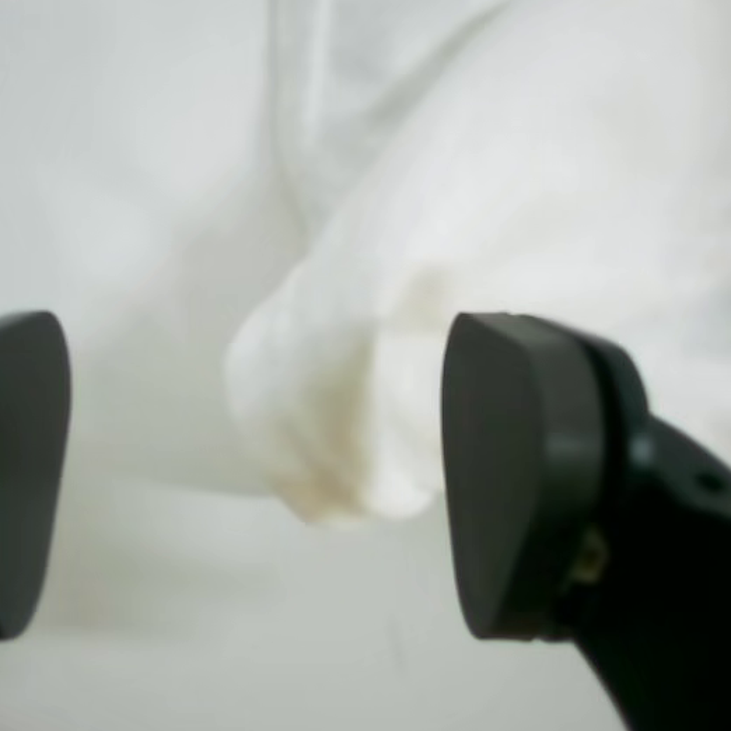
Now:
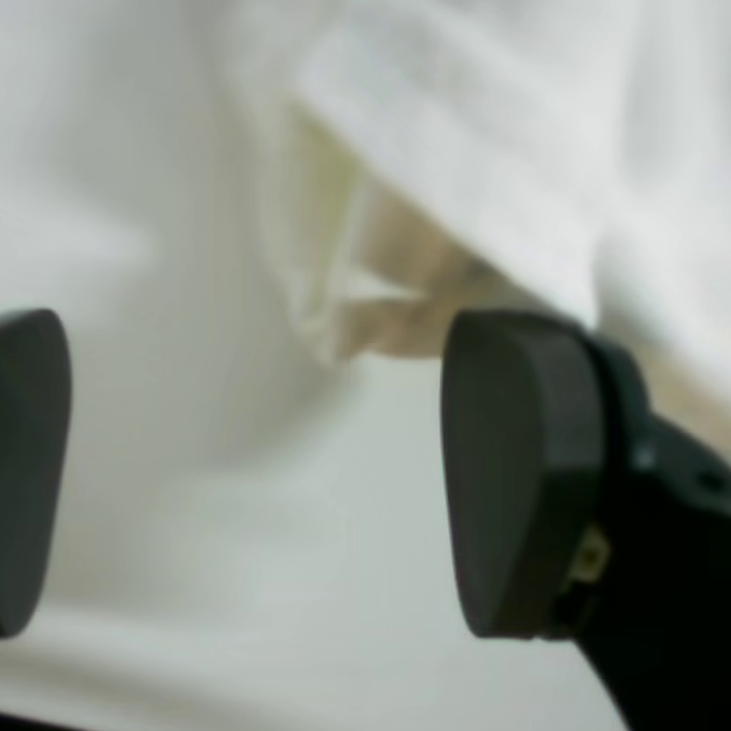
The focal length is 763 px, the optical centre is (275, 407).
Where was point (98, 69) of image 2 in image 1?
hidden
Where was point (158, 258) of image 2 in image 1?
hidden
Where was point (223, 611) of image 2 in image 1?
out of view
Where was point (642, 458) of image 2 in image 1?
on the gripper
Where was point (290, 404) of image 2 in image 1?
out of view
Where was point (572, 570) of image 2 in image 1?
on the gripper
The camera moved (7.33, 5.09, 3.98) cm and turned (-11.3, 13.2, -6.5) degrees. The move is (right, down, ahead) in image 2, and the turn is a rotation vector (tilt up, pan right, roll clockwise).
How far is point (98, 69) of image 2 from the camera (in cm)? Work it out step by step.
In image 1: hidden, so can't triangulate
Depth: about 14.3 cm
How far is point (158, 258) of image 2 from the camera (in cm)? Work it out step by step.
In image 1: hidden, so can't triangulate
Depth: about 14.9 cm
